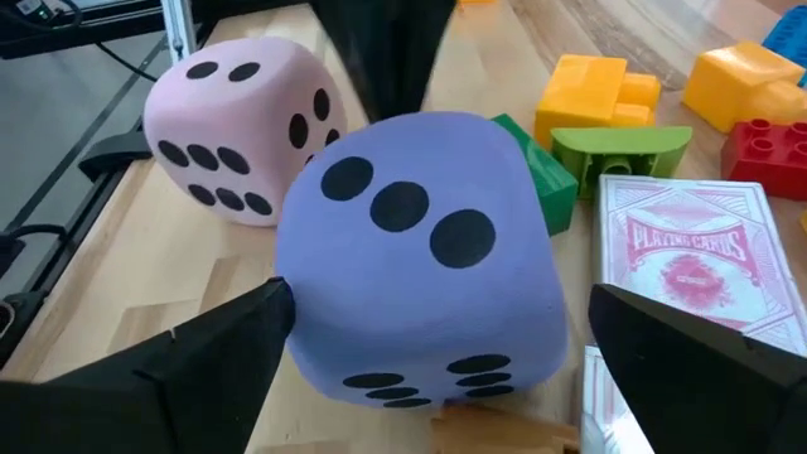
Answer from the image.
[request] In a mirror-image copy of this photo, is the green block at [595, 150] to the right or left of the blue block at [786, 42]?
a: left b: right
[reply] b: right
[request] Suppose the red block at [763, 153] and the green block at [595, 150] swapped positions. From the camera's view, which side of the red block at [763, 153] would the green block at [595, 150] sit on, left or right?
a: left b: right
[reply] b: right
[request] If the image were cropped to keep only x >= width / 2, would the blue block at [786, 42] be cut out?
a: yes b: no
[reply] b: no
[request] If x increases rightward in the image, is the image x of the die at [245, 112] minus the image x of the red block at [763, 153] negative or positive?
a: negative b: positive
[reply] a: negative
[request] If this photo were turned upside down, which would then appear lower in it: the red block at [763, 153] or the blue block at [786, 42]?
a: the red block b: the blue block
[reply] b: the blue block
